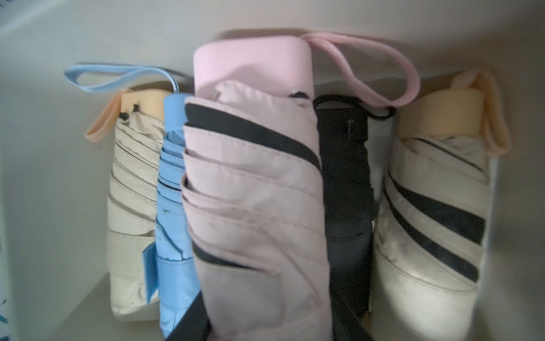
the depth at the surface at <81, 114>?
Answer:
14.3 cm.
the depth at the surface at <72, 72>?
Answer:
12.6 cm.
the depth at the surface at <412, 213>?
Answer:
10.7 cm.
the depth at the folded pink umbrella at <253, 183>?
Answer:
6.1 cm.
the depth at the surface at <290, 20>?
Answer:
7.3 cm.
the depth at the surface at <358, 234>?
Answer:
13.6 cm.
